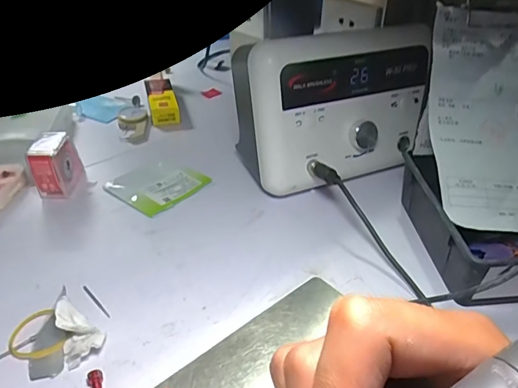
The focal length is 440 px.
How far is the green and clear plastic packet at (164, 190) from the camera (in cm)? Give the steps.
Edges: (103, 188), (211, 180)
Actual size ≈ 12.2 cm
Size in pixels = √((211 - 103)² + (188 - 180)²) = 108 px
Depth = focal length · actual size / size in pixels = 440 · 12.2 / 108 = 49.7 cm
